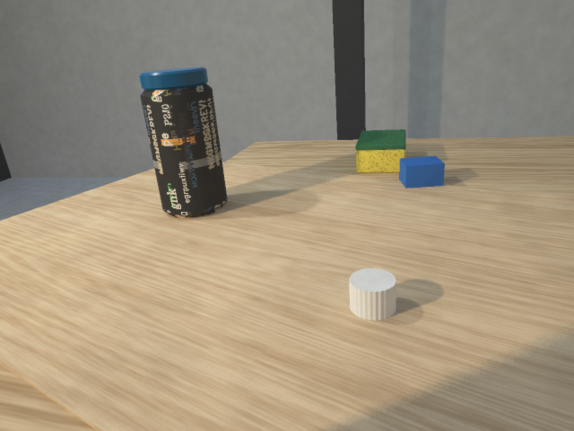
### What distance separates the block at 421,171 from the camera, in inches?
18.2 inches, roughly.

### How far from the camera would you say the sponge at 380,151 is, in inches?
Estimated at 20.6 inches.

### the depth at the cap at 372,294, in inches?
9.8 inches.

### How far is the block at 421,171 located from the cap at 372,294, in inches?
I get 9.8 inches.

### From where the camera is, is point 404,118 the more distant one compared to the jar at 184,141?
Yes

### If you measured straight from point 163,206 to the sponge at 380,151 with a ruler, what would you get, in inches?
They're about 10.3 inches apart.

### For this image, is the camera closer to point 261,295 or not, when compared with point 101,231?
Yes

### Guess how far point 163,206 is from the lens. Measure in inches.
Its depth is about 17.4 inches.

